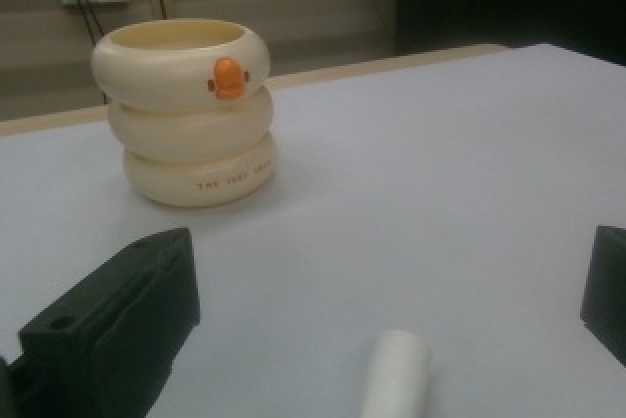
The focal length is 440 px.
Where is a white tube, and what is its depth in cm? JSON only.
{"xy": [399, 369], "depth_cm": 16.6}
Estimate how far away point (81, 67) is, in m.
1.27
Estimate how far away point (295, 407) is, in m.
0.18
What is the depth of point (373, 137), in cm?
37.7
